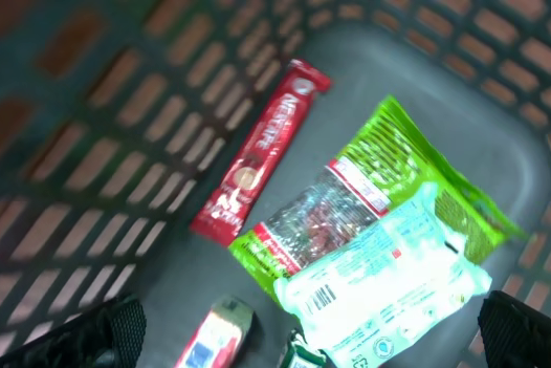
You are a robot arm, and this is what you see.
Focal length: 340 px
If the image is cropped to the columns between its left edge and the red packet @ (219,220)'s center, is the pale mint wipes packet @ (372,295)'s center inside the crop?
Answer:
No.
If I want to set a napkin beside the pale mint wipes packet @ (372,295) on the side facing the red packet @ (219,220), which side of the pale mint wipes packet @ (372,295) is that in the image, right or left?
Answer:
Left.
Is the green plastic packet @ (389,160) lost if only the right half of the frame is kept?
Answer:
No.
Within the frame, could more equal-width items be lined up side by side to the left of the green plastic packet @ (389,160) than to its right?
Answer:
Yes.
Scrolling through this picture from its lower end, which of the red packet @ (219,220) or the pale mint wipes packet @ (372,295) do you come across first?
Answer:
The pale mint wipes packet.
